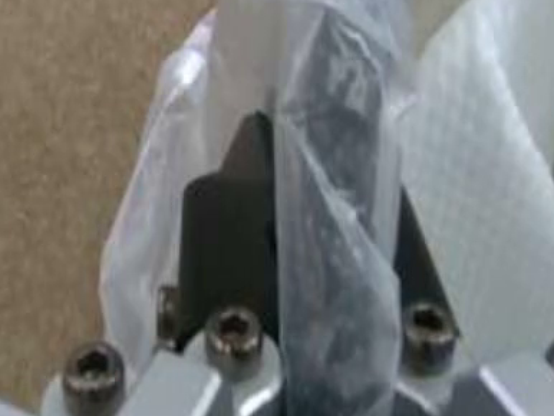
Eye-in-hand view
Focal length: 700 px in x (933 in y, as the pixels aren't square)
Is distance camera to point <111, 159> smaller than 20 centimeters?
no
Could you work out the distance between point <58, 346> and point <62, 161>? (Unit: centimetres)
8.0
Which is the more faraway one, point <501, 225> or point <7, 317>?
point <7, 317>
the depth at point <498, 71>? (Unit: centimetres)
15.3
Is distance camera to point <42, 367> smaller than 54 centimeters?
yes
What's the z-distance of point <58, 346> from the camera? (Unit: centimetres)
35.1
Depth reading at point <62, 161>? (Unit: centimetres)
38.4
